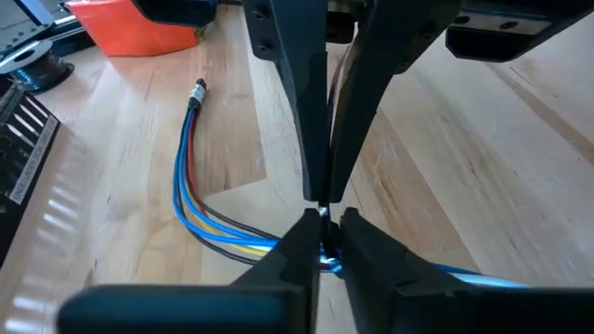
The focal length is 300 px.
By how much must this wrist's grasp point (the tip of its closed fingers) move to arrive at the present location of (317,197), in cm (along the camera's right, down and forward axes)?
(-0.3, -0.9, 0.0)

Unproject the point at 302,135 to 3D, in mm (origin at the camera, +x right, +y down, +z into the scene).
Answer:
(1, -12, 106)

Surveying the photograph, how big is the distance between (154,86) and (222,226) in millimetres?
204

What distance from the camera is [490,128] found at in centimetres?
17.9

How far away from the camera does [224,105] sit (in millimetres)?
257

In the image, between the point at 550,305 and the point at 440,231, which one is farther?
the point at 440,231

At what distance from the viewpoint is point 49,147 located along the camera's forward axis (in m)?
0.277

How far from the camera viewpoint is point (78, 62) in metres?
0.398

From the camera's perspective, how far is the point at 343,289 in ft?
0.460

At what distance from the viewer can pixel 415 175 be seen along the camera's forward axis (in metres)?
0.170

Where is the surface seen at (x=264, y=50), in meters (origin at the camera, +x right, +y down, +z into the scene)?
(-0.016, -0.054, 0.136)

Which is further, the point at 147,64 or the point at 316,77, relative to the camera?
the point at 147,64

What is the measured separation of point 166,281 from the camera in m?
0.163

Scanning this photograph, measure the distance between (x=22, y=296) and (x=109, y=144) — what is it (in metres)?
0.127

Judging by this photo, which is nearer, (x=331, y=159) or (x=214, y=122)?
(x=331, y=159)

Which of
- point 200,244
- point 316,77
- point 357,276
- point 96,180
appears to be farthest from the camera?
point 96,180

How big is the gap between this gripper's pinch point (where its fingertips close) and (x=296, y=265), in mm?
47

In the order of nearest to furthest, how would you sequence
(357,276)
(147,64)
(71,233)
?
(357,276)
(71,233)
(147,64)

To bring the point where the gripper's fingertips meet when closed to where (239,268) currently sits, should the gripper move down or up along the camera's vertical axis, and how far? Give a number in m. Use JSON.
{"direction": "down", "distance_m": 0.033}

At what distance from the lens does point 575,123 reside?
168 millimetres

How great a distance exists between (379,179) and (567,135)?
4.15 inches

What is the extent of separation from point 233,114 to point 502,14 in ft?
0.612

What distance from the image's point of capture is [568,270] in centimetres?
12.5

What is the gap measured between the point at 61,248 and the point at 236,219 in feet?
0.401

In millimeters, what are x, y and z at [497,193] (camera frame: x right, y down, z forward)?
(101, 12, 153)

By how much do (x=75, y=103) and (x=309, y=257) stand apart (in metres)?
0.368

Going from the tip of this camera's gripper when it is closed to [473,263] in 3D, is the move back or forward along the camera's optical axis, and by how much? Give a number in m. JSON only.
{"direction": "forward", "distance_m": 0.025}
